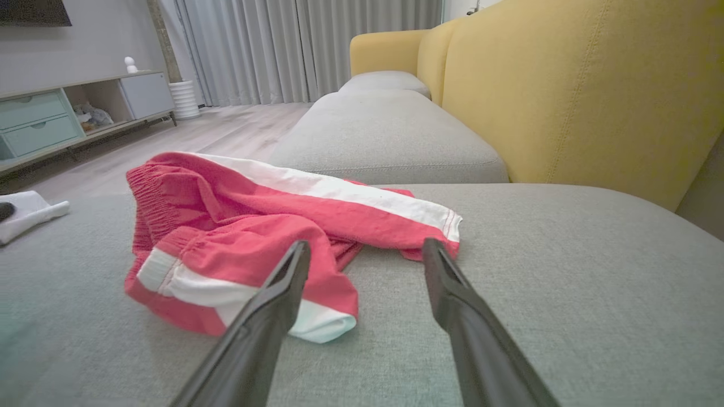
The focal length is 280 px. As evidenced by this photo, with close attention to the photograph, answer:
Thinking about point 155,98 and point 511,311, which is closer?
point 511,311

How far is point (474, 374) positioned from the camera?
0.06m

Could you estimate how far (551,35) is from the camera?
0.49 m

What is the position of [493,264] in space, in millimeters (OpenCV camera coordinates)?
(112, 33, 238)

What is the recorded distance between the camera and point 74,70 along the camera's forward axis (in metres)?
2.01

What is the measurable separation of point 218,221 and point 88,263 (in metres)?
0.15

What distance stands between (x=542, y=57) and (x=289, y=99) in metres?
3.52

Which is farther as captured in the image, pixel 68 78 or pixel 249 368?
pixel 68 78

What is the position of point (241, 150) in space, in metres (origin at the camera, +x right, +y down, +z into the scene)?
(-0.826, -0.518, 1.892)

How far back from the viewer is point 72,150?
2011 millimetres

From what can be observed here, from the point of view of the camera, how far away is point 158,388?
161mm

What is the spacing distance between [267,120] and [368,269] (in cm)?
281.8

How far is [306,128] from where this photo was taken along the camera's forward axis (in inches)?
30.83

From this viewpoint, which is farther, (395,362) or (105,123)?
(105,123)

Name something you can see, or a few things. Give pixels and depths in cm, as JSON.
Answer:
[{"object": "mustard-yellow upholstered backrest", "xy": [565, 96], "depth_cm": 46.7}]

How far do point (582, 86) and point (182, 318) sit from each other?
61.5 centimetres

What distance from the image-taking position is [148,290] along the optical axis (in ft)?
0.51

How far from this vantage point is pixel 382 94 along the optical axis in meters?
1.18
